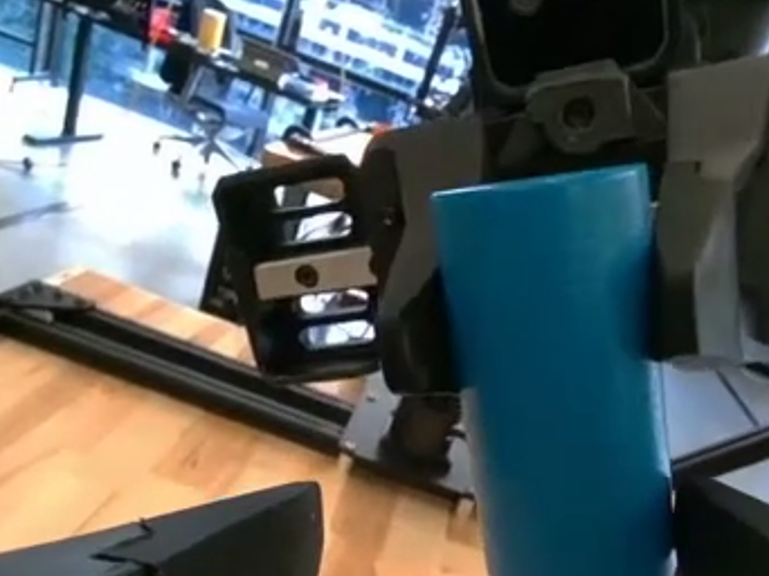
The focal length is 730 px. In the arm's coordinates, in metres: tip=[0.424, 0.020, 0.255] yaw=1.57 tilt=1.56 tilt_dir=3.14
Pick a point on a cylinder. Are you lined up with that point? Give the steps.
Cylinder: at (556, 401)
Spot straight below the gripper: (495, 512)
Gap right in the picture ≈ 0.000 m
Gap up in the picture ≈ -0.006 m, after correcting for the viewing angle (in raw pixels, the point is above the landing spot)
Picture right, in the arm's axes = (cos(yaw), sin(yaw)) = (cos(1.57), sin(1.57)) = (0.001, 1.000)
Picture up, in the arm's axes = (-sin(yaw), cos(yaw)) = (-1.000, 0.001)
Move = gap right × picture right + gap up × picture up = 0.000 × (0.001, 1.000) + (-0.006) × (-1.000, 0.001) = (0.006, 0.000) m
Target = tip + move = (0.424, 0.020) + (0.006, 0.000) = (0.430, 0.020) m
Distance to move = √(0.006² + 0.000²) = 0.006 m
Lined up (within 0.02 m)? 0.006 < 0.02, so yes
